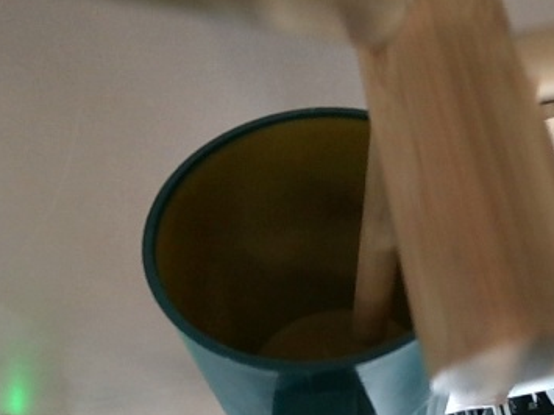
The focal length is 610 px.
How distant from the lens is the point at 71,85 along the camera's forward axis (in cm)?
43.3

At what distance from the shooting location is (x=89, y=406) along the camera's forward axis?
109.8cm

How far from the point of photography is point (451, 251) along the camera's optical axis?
3.01 inches

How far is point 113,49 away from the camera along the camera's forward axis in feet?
1.34

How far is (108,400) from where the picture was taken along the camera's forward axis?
1.08 metres

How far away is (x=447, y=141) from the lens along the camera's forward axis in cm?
8.2

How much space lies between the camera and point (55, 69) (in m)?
0.42

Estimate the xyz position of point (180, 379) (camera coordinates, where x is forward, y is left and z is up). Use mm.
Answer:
(1037, 164, -294)

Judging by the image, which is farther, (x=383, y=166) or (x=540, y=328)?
(x=383, y=166)

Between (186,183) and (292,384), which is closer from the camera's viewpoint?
(292,384)

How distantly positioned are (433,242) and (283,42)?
0.35 metres

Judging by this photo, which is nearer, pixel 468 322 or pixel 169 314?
pixel 468 322

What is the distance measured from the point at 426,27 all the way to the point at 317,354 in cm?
14.4

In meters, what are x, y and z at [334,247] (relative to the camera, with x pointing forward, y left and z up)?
(0.209, -0.020, -0.014)

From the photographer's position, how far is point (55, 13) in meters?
0.38

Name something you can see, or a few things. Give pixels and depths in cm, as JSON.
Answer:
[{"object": "peg", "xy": [375, 262], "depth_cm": 12.9}]

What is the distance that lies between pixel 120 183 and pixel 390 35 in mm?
466

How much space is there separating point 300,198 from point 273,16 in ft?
0.39
